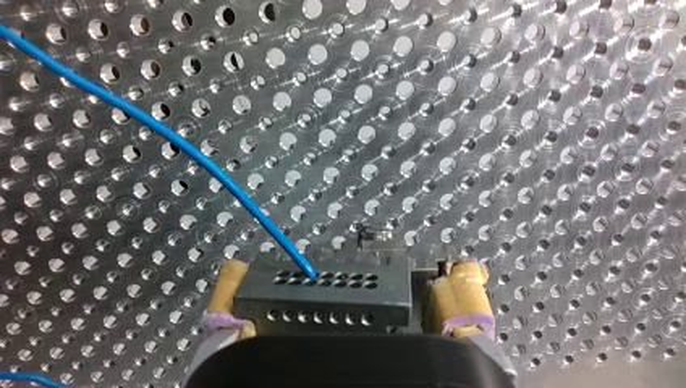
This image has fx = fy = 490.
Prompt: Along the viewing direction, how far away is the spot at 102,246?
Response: 27.0 cm.

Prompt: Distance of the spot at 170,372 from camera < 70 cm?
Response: Yes.

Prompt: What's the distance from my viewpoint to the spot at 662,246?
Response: 26.6 cm.

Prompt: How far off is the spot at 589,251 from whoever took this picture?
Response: 26.8 cm.

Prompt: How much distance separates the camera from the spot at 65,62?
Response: 23.2 cm.

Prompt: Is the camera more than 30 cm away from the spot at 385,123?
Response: No.

